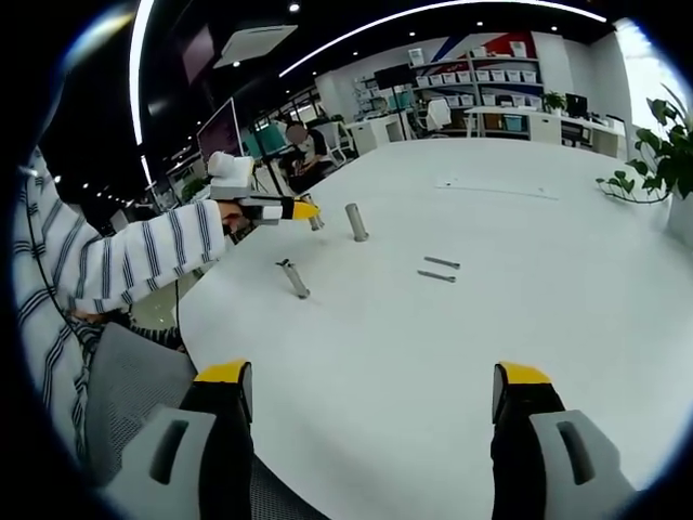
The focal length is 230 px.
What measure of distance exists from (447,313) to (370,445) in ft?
0.508

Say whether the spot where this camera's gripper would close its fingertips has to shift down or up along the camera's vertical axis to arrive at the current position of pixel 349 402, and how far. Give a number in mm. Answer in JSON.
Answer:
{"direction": "down", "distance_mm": 66}

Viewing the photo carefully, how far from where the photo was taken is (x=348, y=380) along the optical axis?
205 millimetres

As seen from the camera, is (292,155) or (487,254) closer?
(487,254)

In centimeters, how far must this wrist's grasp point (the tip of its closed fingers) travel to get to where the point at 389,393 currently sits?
8.2

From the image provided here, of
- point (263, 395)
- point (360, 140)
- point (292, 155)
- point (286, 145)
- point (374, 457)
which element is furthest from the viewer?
point (360, 140)

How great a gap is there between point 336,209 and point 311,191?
24.2cm

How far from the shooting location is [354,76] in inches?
172.06

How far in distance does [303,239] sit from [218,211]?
20.3 centimetres

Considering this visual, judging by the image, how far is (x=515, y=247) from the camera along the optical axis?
27.1 centimetres

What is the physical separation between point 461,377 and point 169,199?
17.306 ft

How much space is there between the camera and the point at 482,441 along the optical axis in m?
0.122

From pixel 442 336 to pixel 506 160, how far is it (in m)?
0.600

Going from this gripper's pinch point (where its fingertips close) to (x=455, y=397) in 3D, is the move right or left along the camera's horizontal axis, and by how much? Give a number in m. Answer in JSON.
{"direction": "right", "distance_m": 0.076}

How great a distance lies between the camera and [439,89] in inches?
145.33

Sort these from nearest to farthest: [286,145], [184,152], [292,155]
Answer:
[286,145] → [292,155] → [184,152]

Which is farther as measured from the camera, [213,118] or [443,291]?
[213,118]

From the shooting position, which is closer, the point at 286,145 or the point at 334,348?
the point at 334,348

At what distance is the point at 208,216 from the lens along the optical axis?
0.891 ft

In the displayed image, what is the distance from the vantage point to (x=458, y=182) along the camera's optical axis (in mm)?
475

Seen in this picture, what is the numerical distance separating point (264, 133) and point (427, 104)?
161.14 inches

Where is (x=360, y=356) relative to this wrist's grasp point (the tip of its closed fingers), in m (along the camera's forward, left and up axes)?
(0.098, 0.005, -0.032)

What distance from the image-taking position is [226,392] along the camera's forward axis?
5.2cm

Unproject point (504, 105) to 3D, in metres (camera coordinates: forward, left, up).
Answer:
(3.062, -2.827, 3.166)

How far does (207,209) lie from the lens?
0.884ft

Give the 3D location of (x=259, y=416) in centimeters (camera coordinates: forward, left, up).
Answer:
(18.9, 10.9, -16.2)

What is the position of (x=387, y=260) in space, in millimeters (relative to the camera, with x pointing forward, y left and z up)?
(331, -37, 7)
